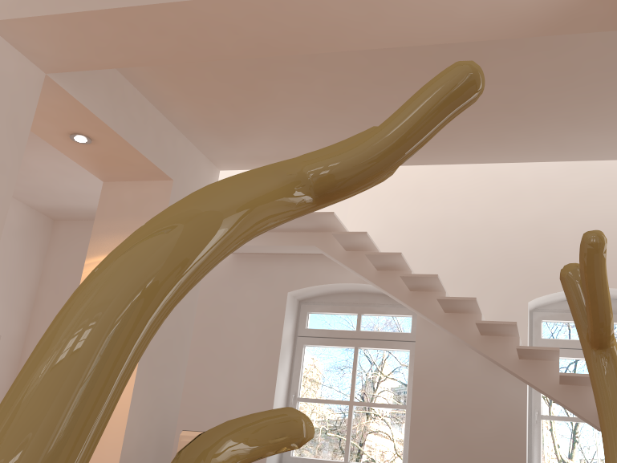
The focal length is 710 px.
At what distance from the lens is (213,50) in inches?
147

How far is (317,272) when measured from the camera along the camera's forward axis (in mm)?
7008

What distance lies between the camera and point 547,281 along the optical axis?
627 cm

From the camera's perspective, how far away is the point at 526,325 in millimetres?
6198

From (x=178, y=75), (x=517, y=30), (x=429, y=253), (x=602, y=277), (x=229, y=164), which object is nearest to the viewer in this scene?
(x=602, y=277)

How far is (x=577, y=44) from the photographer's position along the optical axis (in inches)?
155

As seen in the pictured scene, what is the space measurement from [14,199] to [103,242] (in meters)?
2.65

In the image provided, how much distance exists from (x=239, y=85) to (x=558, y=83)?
6.83 ft

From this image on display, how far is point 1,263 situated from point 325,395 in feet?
13.0

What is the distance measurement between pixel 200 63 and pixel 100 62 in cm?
80

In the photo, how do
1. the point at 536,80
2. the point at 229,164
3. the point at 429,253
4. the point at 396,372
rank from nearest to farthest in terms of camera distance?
1. the point at 536,80
2. the point at 229,164
3. the point at 429,253
4. the point at 396,372

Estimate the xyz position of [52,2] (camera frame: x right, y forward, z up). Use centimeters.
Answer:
(-129, 364, 116)

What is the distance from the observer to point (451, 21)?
325 centimetres

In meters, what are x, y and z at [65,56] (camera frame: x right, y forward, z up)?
(-1.34, 3.98, 0.96)

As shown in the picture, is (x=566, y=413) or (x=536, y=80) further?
(x=566, y=413)

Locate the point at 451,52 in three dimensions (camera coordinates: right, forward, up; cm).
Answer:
(85, 417, 106)

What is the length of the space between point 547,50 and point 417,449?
364 cm

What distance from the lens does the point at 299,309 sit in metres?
7.32

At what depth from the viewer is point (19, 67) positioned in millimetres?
3992

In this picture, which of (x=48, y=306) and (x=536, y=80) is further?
(x=48, y=306)

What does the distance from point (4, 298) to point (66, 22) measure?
468 cm

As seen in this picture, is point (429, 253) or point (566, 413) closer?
point (429, 253)

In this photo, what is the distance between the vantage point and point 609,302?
0.25 metres
